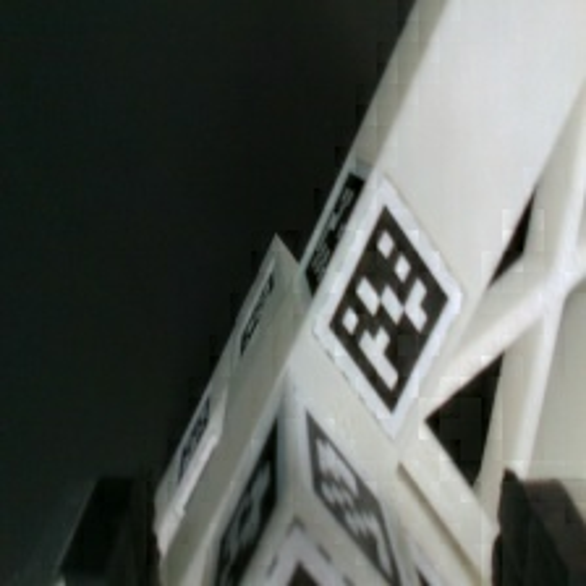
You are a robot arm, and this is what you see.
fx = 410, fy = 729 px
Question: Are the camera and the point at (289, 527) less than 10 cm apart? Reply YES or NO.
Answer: YES

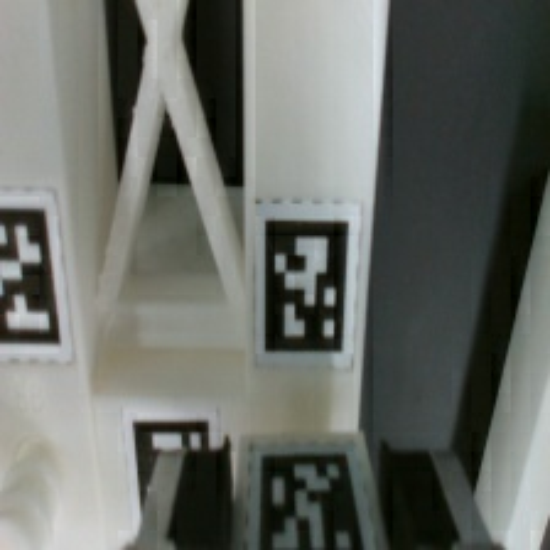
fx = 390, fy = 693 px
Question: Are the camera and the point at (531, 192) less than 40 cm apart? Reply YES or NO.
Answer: YES

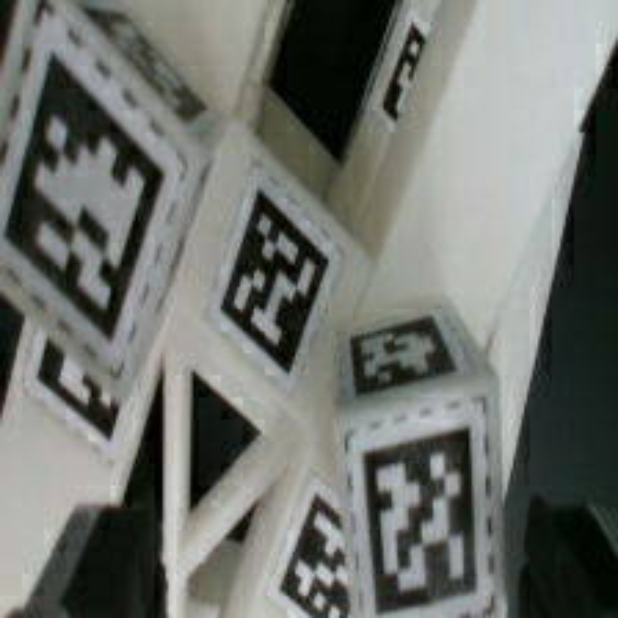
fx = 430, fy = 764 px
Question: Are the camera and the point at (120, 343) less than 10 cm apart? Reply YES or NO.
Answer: YES

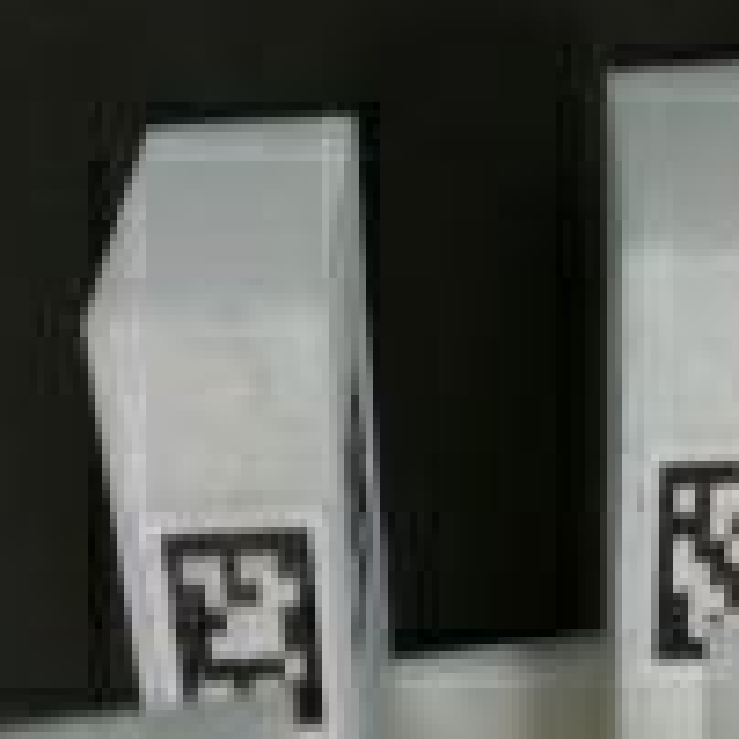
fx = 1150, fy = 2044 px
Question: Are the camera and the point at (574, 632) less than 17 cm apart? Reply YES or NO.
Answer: NO

